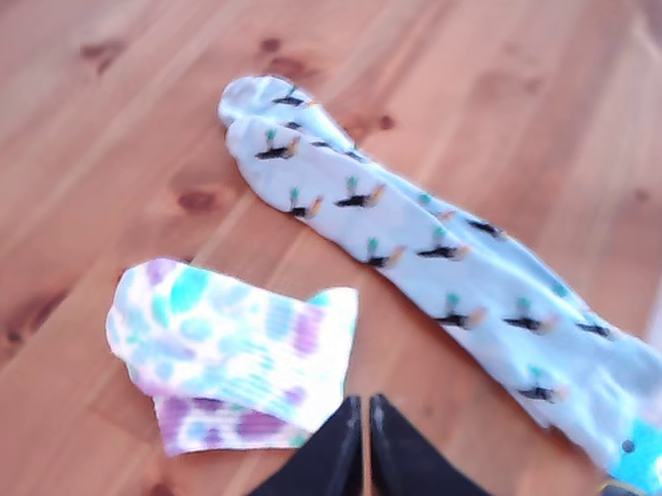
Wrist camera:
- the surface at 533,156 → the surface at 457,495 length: 15.4 inches
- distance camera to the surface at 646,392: 13.5 inches
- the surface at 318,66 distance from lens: 18.3 inches
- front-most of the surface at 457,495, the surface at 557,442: the surface at 457,495
